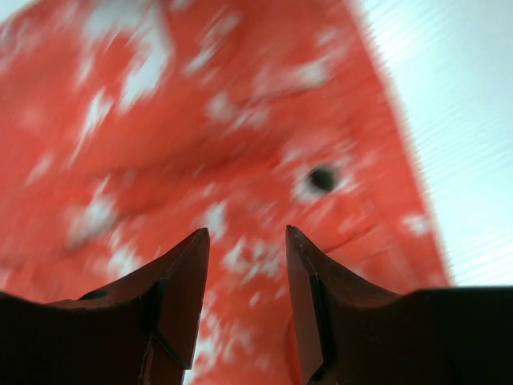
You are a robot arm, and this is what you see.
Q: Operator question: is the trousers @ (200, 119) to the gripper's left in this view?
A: Yep
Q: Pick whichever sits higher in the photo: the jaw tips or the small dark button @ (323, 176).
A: The small dark button @ (323, 176) is higher in the photo.
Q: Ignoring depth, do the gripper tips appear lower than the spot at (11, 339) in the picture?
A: Nope.
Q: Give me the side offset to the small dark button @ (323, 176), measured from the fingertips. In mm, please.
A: About 47 mm to the right, I think.
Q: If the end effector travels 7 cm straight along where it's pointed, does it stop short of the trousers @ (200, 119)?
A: Yep
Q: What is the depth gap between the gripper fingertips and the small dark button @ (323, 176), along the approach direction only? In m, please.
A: Around 0.058 m forward.
